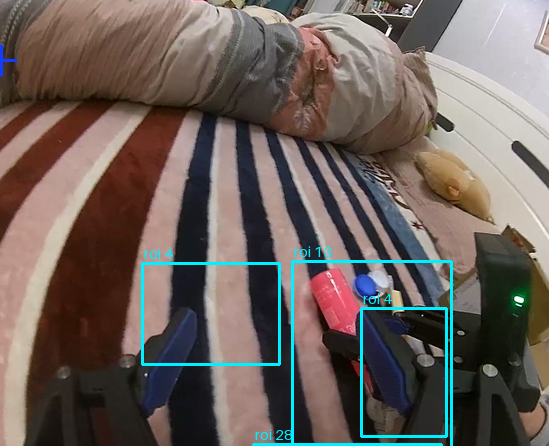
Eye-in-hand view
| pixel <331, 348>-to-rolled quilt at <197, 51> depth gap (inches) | 6 |
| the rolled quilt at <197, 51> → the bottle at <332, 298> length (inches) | 17 |
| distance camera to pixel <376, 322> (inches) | 4 |
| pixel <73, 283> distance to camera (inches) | 6 |
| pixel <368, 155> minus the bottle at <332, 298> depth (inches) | 20 |
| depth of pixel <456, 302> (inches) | 11 |
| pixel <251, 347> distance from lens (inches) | 7 |
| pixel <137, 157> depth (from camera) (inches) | 11 |
